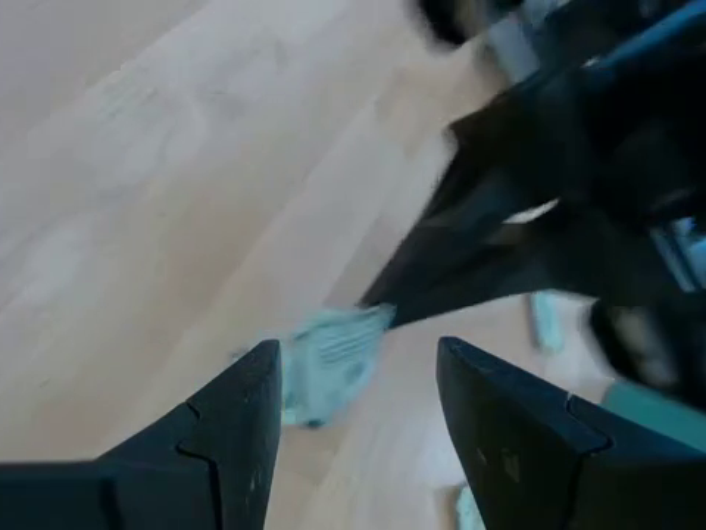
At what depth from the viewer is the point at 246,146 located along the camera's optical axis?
0.734 feet

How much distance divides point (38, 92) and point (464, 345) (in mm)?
172

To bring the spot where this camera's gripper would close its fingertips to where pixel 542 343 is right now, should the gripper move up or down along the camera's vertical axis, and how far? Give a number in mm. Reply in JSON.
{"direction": "down", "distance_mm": 39}

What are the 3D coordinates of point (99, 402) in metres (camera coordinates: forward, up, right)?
(0.158, -0.048, -0.089)

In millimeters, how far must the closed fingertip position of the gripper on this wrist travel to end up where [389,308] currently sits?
39

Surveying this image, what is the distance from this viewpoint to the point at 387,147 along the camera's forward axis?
0.29 meters

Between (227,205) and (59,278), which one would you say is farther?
(227,205)

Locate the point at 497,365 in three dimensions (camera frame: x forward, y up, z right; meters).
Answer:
(0.090, -0.019, 0.026)

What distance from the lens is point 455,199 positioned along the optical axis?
157 mm

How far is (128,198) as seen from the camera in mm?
180

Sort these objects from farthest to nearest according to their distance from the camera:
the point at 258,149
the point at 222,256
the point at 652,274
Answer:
1. the point at 258,149
2. the point at 222,256
3. the point at 652,274

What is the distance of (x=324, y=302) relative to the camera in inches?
9.34

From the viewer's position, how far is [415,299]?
149 millimetres

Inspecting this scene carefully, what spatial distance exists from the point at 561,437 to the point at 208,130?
0.19 meters

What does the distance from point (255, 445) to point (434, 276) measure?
8.7 cm

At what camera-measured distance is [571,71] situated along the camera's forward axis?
13.6 centimetres

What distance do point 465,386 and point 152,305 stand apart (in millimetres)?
132

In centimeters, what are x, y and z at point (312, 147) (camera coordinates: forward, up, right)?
(25.2, 6.2, -2.2)

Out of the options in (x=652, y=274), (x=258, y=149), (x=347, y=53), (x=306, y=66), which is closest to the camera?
(x=652, y=274)

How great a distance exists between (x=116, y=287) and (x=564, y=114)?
6.22 inches

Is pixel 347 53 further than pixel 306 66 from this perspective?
Yes

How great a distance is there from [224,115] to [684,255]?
0.19 metres

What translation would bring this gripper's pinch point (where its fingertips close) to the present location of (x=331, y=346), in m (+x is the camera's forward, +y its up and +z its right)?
(0.013, -0.001, -0.006)

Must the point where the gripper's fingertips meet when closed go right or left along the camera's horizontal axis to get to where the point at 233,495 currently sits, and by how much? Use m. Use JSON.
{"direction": "left", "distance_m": 0.017}

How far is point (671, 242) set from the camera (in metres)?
0.15

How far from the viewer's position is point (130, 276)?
0.572 feet

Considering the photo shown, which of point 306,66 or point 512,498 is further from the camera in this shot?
point 306,66
